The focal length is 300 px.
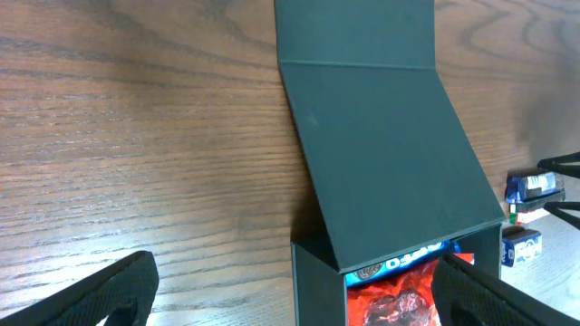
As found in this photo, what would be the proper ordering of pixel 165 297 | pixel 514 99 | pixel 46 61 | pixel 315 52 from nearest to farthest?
pixel 46 61, pixel 165 297, pixel 315 52, pixel 514 99

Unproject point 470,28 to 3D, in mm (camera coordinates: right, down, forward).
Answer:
(226, -171, 369)

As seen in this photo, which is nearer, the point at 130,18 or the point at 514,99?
the point at 130,18

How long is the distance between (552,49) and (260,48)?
0.48 meters

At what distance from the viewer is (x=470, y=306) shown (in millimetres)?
76

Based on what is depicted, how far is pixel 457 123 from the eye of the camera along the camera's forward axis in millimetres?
315

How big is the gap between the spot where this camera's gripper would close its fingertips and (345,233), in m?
0.13

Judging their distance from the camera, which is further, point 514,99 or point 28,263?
point 514,99

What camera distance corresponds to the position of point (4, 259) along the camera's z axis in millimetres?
189

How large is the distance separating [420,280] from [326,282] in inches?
4.19

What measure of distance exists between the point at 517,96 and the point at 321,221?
1.188 feet

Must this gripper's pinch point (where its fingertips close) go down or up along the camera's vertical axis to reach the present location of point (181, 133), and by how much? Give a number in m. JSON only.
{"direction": "up", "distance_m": 0.057}

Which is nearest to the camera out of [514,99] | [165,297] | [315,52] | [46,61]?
[46,61]

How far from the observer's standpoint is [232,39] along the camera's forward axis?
0.793 feet

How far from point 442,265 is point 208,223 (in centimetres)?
19.4

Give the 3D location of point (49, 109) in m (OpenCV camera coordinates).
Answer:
(-0.161, -0.036, 0.193)

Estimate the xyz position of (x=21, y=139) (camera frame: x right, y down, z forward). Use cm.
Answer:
(-17.5, -1.6, 18.8)

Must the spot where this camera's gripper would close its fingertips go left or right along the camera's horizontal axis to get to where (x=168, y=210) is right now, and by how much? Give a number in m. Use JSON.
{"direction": "left", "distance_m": 0.097}

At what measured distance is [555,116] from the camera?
47.5cm

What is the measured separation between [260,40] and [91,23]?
0.402ft

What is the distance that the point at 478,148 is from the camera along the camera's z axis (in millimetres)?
392

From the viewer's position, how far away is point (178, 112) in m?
0.23

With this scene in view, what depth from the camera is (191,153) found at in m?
0.23

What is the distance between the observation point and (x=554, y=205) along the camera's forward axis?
1.354ft

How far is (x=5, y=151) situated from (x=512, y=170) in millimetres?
566

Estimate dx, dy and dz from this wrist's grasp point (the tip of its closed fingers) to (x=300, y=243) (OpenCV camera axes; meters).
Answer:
(0.008, 0.039, 0.173)

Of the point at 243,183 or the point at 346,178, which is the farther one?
the point at 243,183
